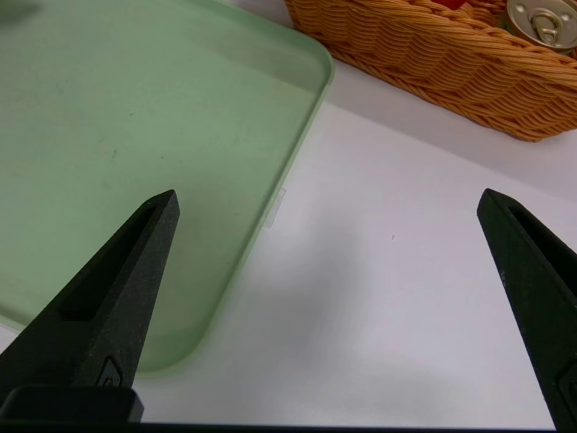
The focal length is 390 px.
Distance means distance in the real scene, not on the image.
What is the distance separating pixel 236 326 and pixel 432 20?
210 mm

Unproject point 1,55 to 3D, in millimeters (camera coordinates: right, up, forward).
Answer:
(-202, 113, 275)

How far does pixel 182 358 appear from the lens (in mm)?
210

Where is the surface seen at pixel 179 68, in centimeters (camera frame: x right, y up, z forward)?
(-8.1, 11.1, 29.2)

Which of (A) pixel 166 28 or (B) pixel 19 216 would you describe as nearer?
(B) pixel 19 216

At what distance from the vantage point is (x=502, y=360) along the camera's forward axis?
9.18 inches

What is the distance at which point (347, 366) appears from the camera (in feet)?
0.721

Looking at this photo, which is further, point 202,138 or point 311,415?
point 202,138

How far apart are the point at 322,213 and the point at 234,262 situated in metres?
0.067

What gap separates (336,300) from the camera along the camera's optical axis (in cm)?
23.5

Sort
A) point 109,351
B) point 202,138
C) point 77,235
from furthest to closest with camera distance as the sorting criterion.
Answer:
point 202,138 > point 77,235 > point 109,351

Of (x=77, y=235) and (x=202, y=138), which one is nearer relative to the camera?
(x=77, y=235)

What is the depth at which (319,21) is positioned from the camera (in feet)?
0.937

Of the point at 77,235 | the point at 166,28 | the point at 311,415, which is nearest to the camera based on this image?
the point at 311,415

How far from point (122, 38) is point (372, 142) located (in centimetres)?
20.5

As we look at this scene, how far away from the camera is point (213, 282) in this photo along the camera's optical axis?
0.229 meters

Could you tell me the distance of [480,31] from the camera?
0.224 metres

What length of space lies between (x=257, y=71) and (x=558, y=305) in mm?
270

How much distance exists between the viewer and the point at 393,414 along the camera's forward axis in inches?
8.35

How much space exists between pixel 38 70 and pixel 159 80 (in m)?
0.082

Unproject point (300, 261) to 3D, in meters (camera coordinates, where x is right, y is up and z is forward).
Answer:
(0.008, -0.028, 0.243)

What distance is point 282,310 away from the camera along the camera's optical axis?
22.8cm

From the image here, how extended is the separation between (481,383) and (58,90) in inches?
13.11
